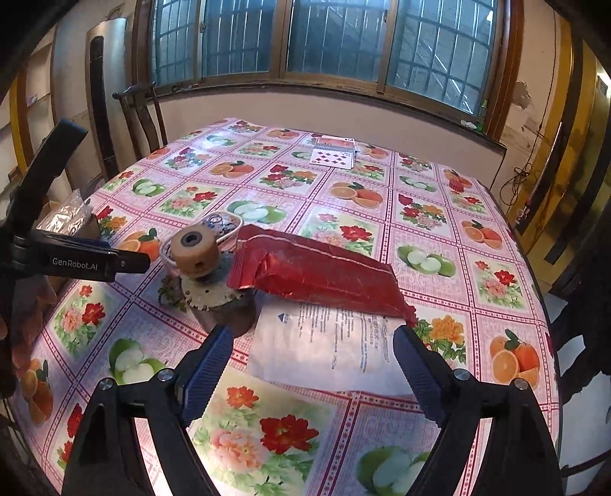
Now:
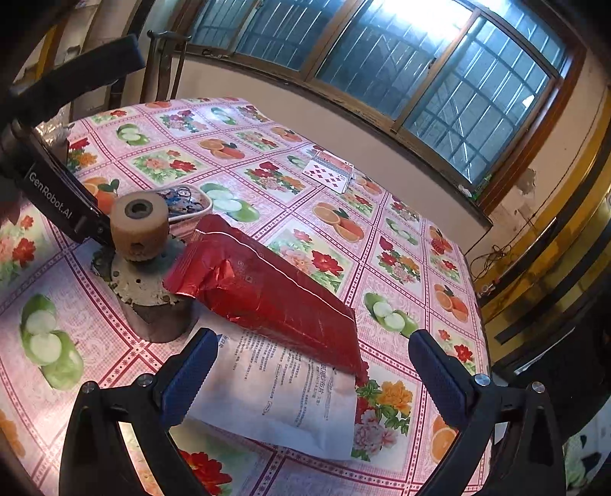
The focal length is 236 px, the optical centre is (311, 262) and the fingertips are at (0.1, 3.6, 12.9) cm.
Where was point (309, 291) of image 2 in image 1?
[344, 258]
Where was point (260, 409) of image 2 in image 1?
[329, 364]
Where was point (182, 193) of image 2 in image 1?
[214, 220]
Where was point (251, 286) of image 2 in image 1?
[293, 267]
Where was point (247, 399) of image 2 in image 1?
[316, 359]
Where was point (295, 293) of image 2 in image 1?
[332, 263]
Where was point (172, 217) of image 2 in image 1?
[216, 239]
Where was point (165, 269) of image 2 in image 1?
[224, 275]
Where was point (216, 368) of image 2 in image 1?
[285, 340]
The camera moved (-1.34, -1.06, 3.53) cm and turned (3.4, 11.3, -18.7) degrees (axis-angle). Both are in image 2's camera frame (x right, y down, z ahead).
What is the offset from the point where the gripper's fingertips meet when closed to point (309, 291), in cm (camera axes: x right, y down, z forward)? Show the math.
Same point in image 1: (344, 258)
Lens distortion: small
Corrected for the turn = (344, 258) rotated by (-3.4, -11.3, 18.7) degrees = (295, 275)
Shift in y = 275 - 291 = -16 px
Pixels from centre = 275 - 262 = 13 px
Depth = (focal length · move down - pixels from centre · move ahead) / shift = (236 · (-1.06) - 13 · 3.53) / (-16) = (-250.16 - 45.89) / (-16) = -296.05 / (-16) = 18.5 cm
Right of the camera = (x - centre x) · depth / focal length = (309 - 311) · 18.5 / 236 = -0.2 cm
Down from the camera = (y - centre y) · depth / focal length = (291 - 262) · 18.5 / 236 = 2.3 cm
From the fingertips = (right, down, depth) - fingertips = (-0.2, 2.3, 18.5) - (0.1, 3.6, 12.9) = (-0.3, -1.3, 5.6) cm
Between the fingers? no
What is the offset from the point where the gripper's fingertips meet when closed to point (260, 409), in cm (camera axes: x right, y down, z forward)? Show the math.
Same point in image 1: (329, 364)
Lens distortion: too large to triangulate
Depth by eye ≈ 12.7 cm
Right of the camera ≈ -3.3 cm
Down from the camera ≈ 9.4 cm
From the fingertips = (right, down, depth) - fingertips = (-3.3, 9.4, 12.7) - (0.1, 3.6, 12.9) = (-3.4, 5.8, -0.2) cm
Between the fingers? no
